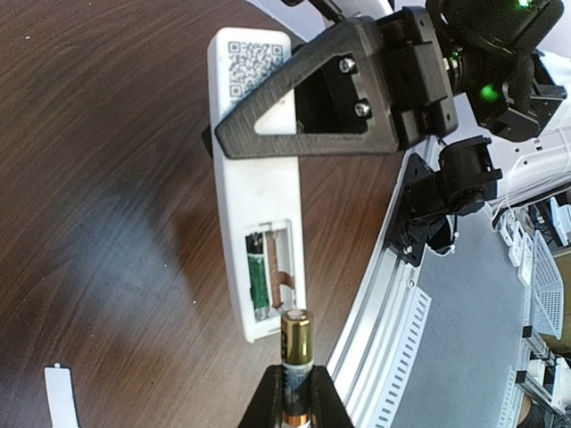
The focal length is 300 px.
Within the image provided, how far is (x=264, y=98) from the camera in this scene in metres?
0.113

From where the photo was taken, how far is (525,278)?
581 millimetres

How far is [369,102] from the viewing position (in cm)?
12.2

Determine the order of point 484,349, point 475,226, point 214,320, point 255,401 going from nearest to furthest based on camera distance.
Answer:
1. point 255,401
2. point 214,320
3. point 484,349
4. point 475,226

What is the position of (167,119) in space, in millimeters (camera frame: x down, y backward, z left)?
(-114, -296, 138)

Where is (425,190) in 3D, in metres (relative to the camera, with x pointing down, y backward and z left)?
(-0.046, -0.395, -0.186)

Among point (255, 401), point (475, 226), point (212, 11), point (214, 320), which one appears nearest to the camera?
point (255, 401)

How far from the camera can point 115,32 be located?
0.292 metres

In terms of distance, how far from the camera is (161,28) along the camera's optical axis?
328 millimetres

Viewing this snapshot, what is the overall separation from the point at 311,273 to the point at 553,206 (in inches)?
46.04

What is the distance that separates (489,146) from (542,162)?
72mm

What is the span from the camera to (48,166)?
8.71 inches

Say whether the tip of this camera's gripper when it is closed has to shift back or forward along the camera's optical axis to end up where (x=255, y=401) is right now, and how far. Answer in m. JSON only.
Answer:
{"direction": "back", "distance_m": 0.024}

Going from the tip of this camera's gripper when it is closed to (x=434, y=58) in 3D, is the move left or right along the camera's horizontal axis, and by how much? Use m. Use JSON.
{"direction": "right", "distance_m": 0.062}

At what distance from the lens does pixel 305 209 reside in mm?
347

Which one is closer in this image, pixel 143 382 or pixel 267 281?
pixel 267 281

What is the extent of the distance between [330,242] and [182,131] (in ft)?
0.689

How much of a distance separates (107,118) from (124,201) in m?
0.099

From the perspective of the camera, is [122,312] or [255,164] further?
[122,312]

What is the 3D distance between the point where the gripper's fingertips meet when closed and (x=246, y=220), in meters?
0.068

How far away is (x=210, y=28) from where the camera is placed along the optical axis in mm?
365

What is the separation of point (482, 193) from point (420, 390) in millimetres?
271

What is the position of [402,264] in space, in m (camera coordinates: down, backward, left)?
(0.057, -0.395, -0.152)

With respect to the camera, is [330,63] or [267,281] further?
[267,281]

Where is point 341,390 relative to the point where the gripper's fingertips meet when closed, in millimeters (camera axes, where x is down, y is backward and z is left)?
(132, -203, -52)

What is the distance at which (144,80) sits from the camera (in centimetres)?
29.5

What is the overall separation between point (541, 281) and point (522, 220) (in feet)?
0.911
